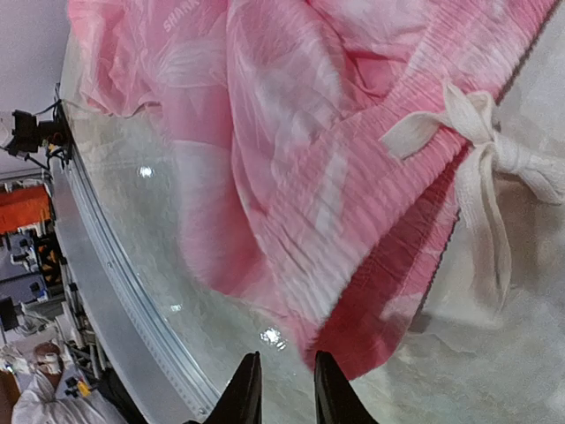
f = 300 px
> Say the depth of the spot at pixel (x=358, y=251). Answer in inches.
about 5 in
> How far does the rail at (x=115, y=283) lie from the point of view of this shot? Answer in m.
about 0.45 m
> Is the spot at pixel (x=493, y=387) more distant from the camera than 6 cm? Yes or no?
yes
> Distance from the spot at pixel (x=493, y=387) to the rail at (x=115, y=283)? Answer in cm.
about 52 cm
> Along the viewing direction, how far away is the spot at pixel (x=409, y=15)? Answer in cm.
about 11 cm
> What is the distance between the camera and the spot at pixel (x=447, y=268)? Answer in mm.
about 132 mm
